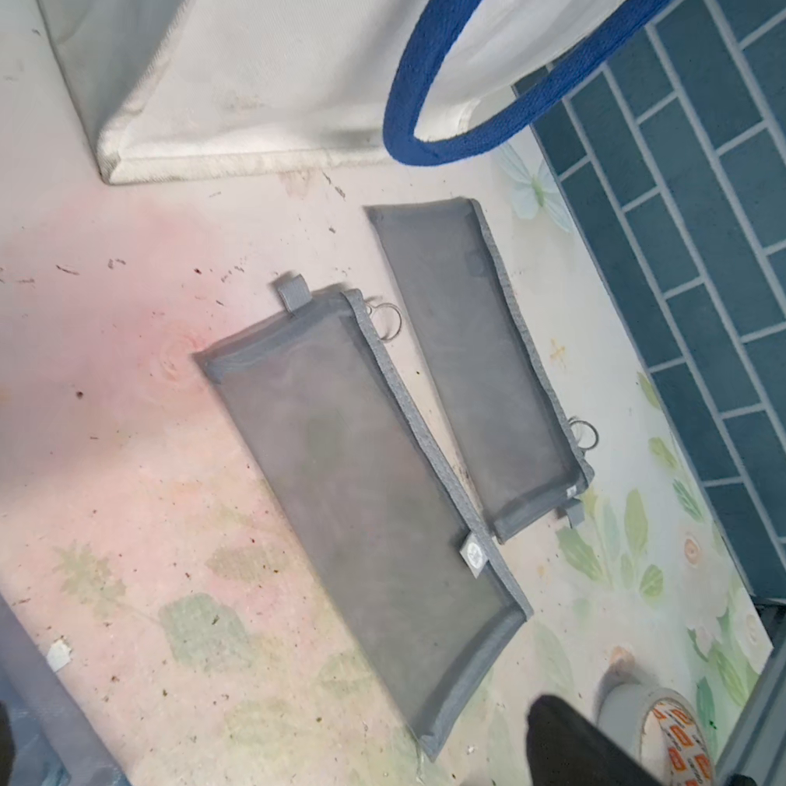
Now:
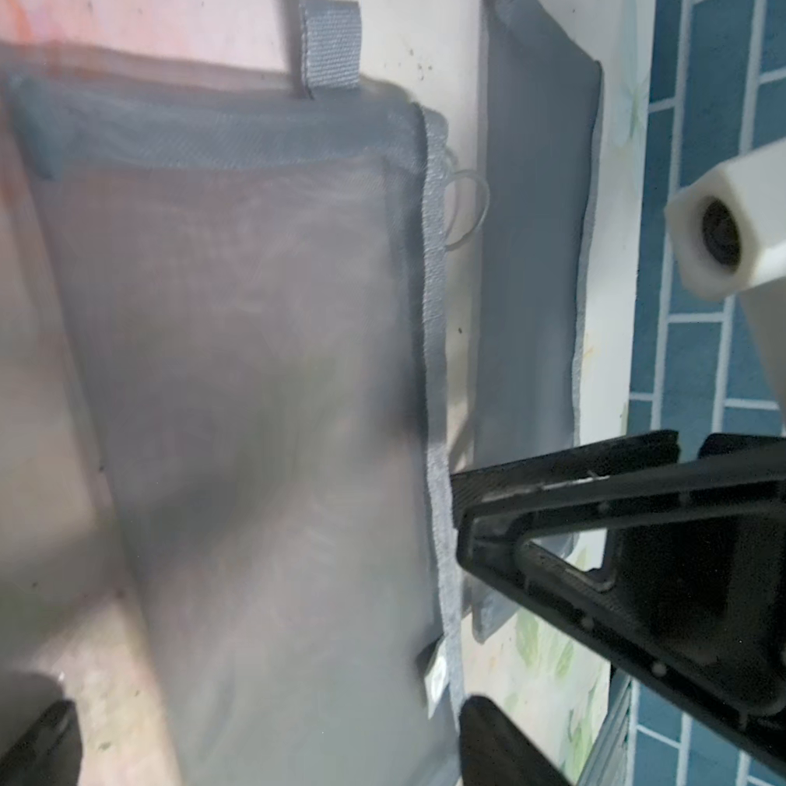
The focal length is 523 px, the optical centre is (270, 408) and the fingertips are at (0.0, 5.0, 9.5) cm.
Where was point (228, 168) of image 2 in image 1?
[274, 352]
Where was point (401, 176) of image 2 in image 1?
[348, 319]
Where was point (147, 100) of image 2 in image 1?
[240, 348]
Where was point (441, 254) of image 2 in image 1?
[382, 345]
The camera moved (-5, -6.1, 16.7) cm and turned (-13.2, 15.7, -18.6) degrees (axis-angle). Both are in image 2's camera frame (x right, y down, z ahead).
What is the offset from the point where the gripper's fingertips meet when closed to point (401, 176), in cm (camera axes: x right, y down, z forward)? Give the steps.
Match in image 1: (348, 319)
Lens distortion: small
Corrected for the turn = (348, 319) rotated by (13.2, -15.7, 18.6) degrees = (252, 199)
Parallax in x = 252 - 401 = -149 px
Pixels from centre = 252 - 270 = -18 px
Depth = (focal length * move right - pixels from centre * move ahead) / parallax = (523 * (-5) - (-18) * 16.7) / (-149) = (-2615 - (-300.6)) / (-149) = -2314.4 / (-149) = 15.5 cm
Right of the camera: about 3.9 cm
Down from the camera: about -6.5 cm
Offset = (right, down, depth) - fingertips = (3.9, -6.5, 15.5) - (0.0, 5.0, 9.5) = (3.9, -11.5, 6.0) cm
If I closed now, would that point be between the fingertips? no
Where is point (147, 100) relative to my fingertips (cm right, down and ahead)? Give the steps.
Match in image 1: (240, 348)
Lens distortion: small, but non-square pixels can throw off triangulation
Estimated depth: about 9.4 cm
Right of the camera: about -2.2 cm
Down from the camera: about -5.2 cm
Offset = (right, down, depth) - fingertips = (-2.2, -5.2, 9.4) - (0.0, 5.0, 9.5) = (-2.2, -10.2, -0.1) cm
If I closed now, would that point be between the fingertips? no
